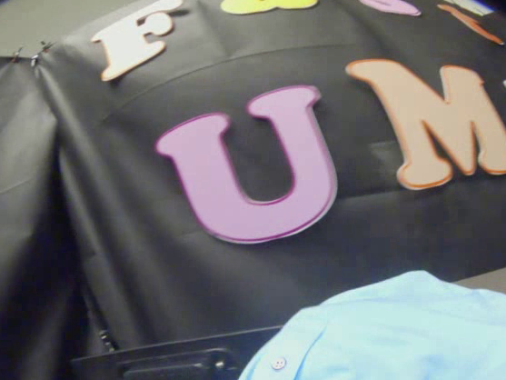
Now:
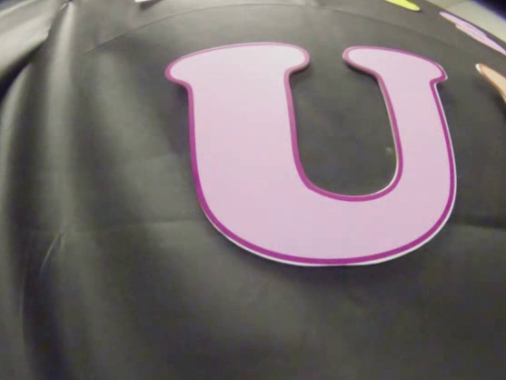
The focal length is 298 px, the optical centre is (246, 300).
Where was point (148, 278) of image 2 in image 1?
[185, 263]
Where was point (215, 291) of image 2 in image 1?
[218, 263]
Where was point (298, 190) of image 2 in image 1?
[243, 205]
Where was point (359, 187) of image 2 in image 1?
[275, 194]
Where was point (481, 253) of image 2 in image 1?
[368, 210]
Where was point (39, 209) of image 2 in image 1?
[117, 240]
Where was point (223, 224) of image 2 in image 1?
[214, 230]
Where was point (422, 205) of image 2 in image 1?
[314, 195]
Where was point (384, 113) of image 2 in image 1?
[278, 144]
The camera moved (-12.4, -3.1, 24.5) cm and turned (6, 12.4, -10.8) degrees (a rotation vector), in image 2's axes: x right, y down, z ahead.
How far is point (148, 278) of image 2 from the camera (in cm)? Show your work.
Same point in image 1: (185, 263)
Lens distortion: too large to triangulate
Depth by eye ≈ 26.2 cm
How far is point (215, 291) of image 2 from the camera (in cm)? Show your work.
Same point in image 1: (218, 263)
Lens distortion: too large to triangulate
Depth by eye ≈ 26.3 cm
